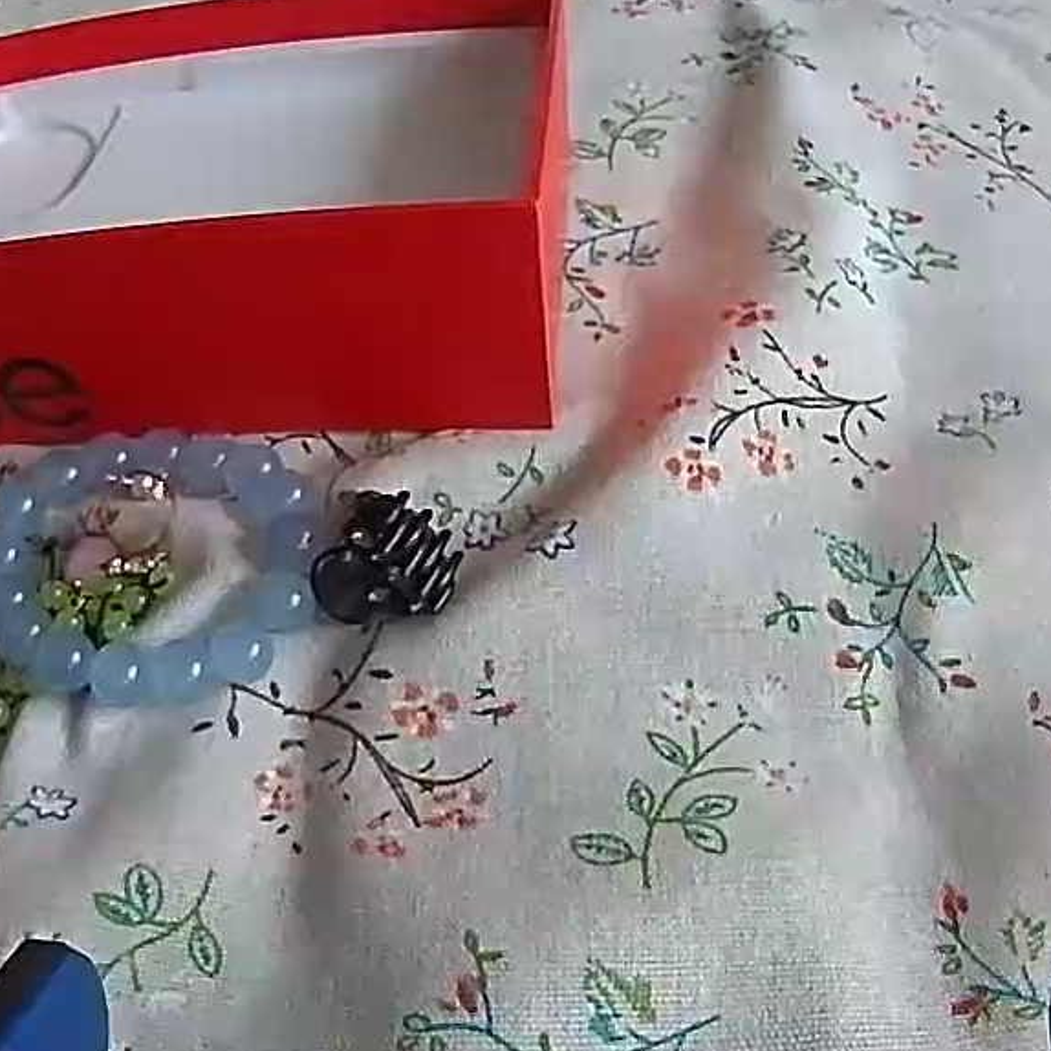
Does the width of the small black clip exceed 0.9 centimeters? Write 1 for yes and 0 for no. 1
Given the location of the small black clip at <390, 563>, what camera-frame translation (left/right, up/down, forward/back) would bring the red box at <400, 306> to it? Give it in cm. 0.0 centimeters left, then 4.7 centimeters down, then 0.4 centimeters back
